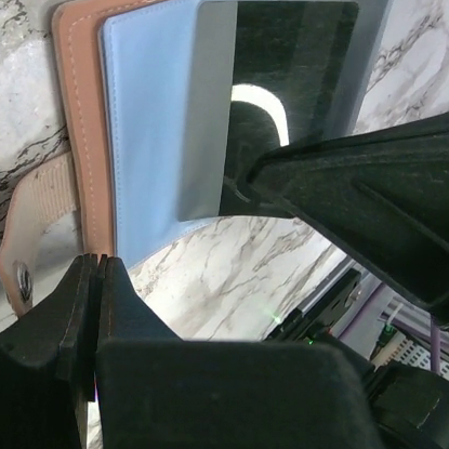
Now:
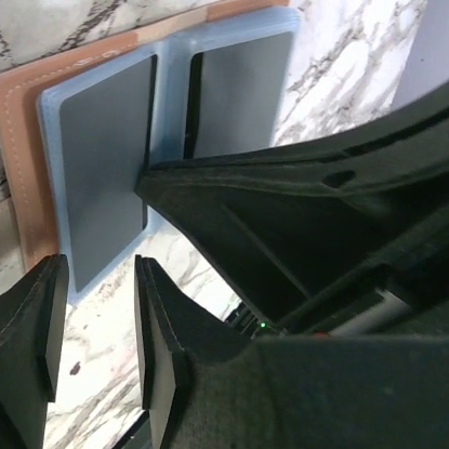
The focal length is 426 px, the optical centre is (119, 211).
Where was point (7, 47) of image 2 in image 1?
[22, 9]
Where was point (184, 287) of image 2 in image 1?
[224, 297]
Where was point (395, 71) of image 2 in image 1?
out of view
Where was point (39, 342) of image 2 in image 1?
on the gripper
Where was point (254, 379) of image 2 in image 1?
on the gripper
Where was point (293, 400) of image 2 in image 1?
on the gripper
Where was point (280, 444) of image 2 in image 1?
on the gripper
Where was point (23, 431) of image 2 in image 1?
on the gripper
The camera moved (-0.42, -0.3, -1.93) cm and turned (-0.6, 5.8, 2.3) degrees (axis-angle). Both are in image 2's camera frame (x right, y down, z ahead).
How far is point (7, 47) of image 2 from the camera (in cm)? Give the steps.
Match in image 1: (22, 9)
Lens distortion: small
Corrected for the turn = (22, 9) rotated by (0.6, -5.8, -2.3) degrees = (-34, 2)
Disparity in y = 2 − 47 = -45 px
Pixels from centre = 2 − 211 = -209 px
Depth = (focal length × move down − pixels from centre × move ahead) ÷ disparity = (426 × (-0.3) − (-209) × (-1.93)) ÷ (-45) = (-127.8 − 403.37) ÷ (-45) = -531.17 ÷ (-45) = 11.8 cm
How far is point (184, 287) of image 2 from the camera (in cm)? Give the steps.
Match in image 1: (224, 297)
Lens distortion: small
Corrected for the turn = (224, 297) rotated by (0.6, -5.8, -2.3) degrees = (182, 287)
Disparity in x = 182 − 184 = -2 px, too small to triangulate
Depth ≈ 28.6 cm
